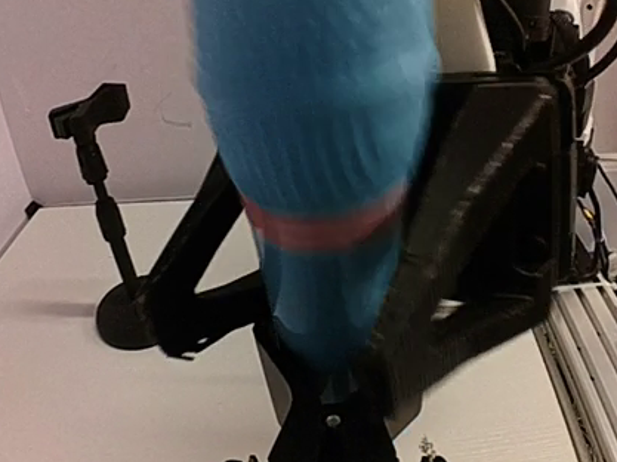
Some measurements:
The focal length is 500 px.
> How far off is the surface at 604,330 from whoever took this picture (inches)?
17.7
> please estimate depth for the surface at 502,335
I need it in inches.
4.5
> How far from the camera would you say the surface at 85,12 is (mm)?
636
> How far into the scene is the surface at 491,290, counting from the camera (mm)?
126
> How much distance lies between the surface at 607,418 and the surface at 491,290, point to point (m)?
0.361
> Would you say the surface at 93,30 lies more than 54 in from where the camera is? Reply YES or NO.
NO.
